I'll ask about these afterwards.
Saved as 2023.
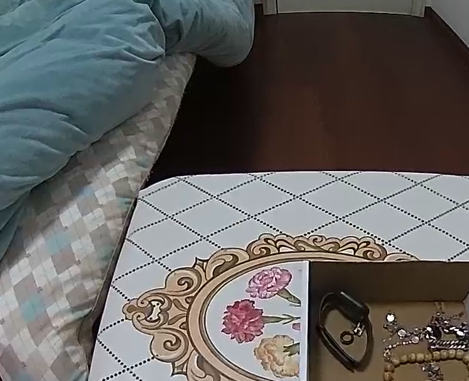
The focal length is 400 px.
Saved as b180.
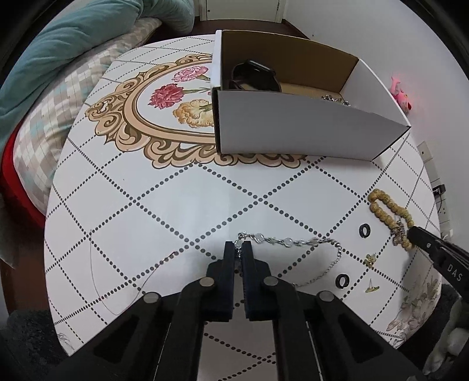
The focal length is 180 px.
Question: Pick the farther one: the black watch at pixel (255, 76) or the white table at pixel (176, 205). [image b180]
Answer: That's the black watch.

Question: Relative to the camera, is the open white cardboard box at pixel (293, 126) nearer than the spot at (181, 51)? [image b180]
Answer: Yes.

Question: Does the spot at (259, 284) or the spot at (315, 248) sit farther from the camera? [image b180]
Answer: The spot at (315, 248) is more distant.

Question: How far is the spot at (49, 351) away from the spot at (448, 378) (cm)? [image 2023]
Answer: ~41.7 cm

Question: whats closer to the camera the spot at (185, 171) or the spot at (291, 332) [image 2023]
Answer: Going with the spot at (291, 332).

